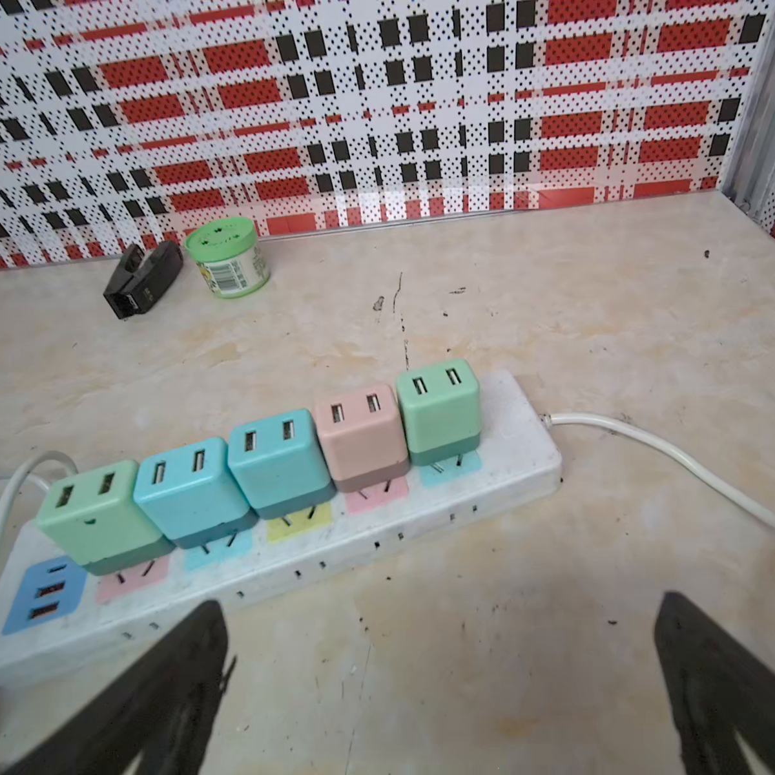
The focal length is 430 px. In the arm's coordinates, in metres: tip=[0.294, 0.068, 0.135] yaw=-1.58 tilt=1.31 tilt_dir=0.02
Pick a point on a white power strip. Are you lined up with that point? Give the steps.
White power strip: pixel (89, 617)
Where the gripper would land if lowered vertically: (465, 753)
Gap right in the image ≈ -0.173 m
Gap up in the image ≈ 0.045 m
Image right, in the arm's axes = (cos(yaw), sin(yaw)) = (cos(-1.58), sin(-1.58)) = (-0.009, -1.000)
Image up, in the arm's axes = (-sin(yaw), cos(yaw)) = (1.000, -0.009)
Move = gap right × image right + gap up × image up = -0.173 × (-0.009, -1.000) + 0.045 × (1.000, -0.009) = (0.047, 0.173) m
Target = tip + move = (0.294, 0.068) + (0.047, 0.173) = (0.341, 0.241) m
Distance to move = √(0.047² + 0.173²) = 0.179 m
Lined up (within 0.02 m)? 0.179 ≥ 0.02, so no
